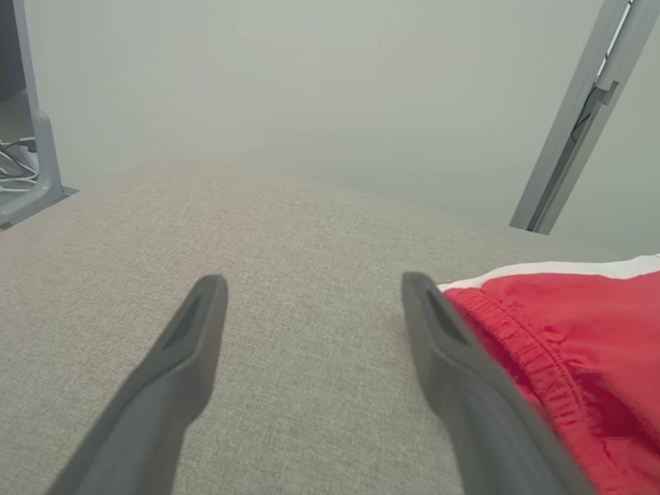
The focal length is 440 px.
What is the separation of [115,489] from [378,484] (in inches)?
6.46

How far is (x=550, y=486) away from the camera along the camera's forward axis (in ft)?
0.191

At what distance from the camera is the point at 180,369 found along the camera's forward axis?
78 mm

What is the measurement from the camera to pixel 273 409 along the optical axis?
0.725 feet

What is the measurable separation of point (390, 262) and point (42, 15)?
799 mm

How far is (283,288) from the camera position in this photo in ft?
0.983

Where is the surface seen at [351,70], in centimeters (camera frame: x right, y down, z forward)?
(3.1, -27.4, 67.2)

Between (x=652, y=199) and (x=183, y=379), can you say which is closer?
(x=183, y=379)

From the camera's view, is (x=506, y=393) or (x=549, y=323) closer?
(x=506, y=393)

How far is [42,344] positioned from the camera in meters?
0.236

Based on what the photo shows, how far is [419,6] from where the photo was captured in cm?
60.7

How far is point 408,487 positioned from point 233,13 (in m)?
0.690

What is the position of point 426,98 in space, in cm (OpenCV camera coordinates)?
(14.5, -22.8, 66.8)

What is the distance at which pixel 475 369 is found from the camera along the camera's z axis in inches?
2.97

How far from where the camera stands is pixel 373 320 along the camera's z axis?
0.285 m

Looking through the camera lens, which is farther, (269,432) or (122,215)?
(122,215)

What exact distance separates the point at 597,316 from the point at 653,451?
0.063 metres
